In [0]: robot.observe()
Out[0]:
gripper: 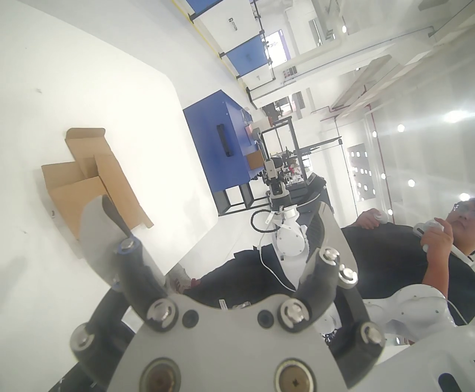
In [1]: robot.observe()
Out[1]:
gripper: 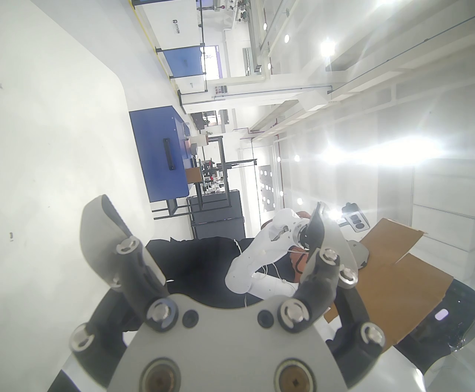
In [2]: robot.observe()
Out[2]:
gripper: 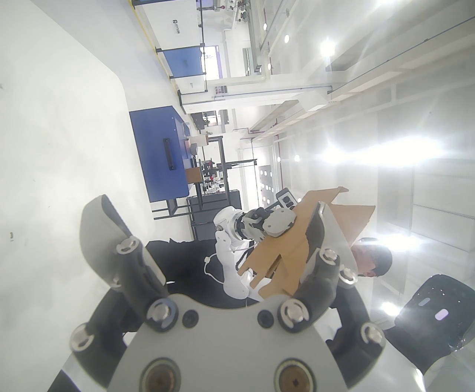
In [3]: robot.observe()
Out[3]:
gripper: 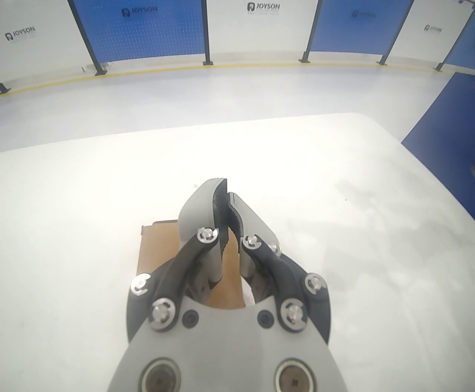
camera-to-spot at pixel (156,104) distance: 1.8 m
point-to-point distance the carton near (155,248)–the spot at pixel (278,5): 3.2 m
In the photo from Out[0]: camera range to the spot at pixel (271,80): 5.9 m
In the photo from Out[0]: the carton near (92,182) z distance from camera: 0.3 m
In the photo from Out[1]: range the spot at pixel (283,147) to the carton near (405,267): 8.6 m
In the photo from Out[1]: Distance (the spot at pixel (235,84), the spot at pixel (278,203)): 5.0 m
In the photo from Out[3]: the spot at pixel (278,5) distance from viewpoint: 2.1 m
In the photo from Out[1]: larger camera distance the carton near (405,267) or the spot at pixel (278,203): The spot at pixel (278,203)
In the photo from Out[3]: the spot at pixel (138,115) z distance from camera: 1.7 m
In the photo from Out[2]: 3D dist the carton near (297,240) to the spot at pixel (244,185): 7.2 m
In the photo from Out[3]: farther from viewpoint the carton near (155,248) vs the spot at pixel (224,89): The spot at pixel (224,89)
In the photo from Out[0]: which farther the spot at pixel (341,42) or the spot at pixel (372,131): The spot at pixel (372,131)
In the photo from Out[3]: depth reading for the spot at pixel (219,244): 0.1 m
